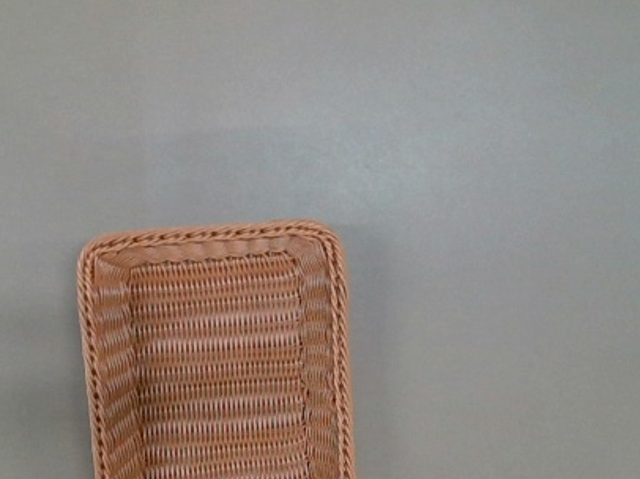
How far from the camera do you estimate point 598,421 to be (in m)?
0.66

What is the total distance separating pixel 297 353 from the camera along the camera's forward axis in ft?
2.03

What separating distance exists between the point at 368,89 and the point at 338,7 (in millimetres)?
84

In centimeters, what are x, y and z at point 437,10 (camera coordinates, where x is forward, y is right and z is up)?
(62.8, 11.3, 22.4)

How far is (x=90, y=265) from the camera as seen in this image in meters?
0.54

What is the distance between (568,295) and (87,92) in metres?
0.53

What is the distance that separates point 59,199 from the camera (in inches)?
23.22

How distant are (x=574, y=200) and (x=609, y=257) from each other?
70 mm

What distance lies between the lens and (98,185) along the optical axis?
1.949 ft

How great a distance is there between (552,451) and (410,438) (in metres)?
0.15

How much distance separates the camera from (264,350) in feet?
2.02

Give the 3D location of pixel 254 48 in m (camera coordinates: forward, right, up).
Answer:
(0.608, -0.065, 0.187)

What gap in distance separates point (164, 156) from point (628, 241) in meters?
0.48

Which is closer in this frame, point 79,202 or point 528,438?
point 79,202

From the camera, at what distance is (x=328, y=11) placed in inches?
24.25

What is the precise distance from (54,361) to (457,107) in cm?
48.2

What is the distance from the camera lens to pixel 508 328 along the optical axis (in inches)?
25.45

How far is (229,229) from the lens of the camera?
0.55 metres

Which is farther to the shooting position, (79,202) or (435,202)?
(435,202)

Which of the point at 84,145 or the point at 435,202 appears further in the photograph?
the point at 435,202

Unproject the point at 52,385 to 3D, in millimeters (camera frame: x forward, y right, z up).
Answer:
(593, -274, -149)
